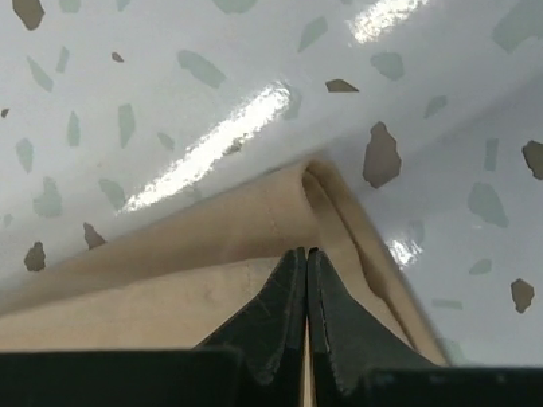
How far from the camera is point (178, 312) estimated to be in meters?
0.230

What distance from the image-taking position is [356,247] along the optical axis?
0.188 metres

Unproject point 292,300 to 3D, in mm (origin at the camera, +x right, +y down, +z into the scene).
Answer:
(4, 19, 104)

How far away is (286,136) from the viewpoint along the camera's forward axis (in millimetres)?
185

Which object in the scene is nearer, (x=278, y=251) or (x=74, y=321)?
(x=278, y=251)

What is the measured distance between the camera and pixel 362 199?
0.184 metres

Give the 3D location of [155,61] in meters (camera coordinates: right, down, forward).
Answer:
(-0.042, -0.051, 0.194)

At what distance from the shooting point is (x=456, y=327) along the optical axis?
0.188 meters

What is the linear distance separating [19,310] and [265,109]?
0.563 feet

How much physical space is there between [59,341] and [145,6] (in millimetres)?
166

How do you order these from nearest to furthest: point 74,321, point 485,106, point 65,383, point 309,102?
point 65,383
point 485,106
point 309,102
point 74,321

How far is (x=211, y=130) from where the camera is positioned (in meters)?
0.196

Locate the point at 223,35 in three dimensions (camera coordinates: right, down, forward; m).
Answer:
(-0.016, -0.057, 0.180)

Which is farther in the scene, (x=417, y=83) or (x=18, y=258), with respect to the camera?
(x=18, y=258)

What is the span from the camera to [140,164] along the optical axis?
0.213 metres

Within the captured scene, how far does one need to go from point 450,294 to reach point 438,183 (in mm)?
42

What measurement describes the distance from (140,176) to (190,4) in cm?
7.1

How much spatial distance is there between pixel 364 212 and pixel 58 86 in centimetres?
13.0

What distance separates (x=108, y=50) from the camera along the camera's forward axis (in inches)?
7.84

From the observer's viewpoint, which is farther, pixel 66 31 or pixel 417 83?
pixel 66 31

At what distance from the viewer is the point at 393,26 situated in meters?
0.159

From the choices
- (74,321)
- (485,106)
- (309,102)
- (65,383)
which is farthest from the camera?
(74,321)

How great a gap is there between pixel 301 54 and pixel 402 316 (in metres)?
0.100
